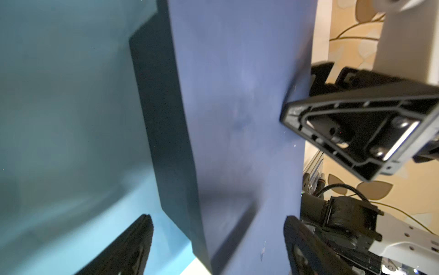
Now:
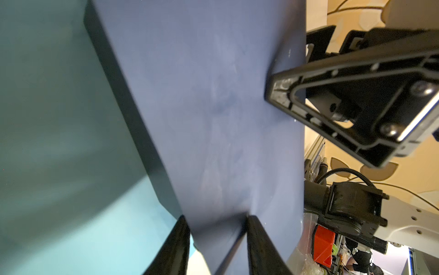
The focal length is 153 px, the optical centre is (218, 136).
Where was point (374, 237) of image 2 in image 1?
[369, 252]
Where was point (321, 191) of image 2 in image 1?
[319, 204]
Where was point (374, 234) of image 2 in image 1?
[369, 249]
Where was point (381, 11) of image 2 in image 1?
[377, 42]
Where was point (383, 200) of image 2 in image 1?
[378, 216]
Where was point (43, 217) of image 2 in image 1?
[94, 193]
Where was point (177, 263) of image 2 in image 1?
on the gripper
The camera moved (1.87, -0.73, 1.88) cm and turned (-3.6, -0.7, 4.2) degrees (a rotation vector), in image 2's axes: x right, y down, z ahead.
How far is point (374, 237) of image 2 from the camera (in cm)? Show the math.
Match in image 1: (369, 252)
Lens distortion: small, but non-square pixels can throw off triangulation
Depth ≈ 26.9 cm
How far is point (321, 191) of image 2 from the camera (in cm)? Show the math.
Match in image 1: (319, 204)
Lens distortion: small, but non-square pixels can throw off triangulation
Depth ≈ 34.7 cm
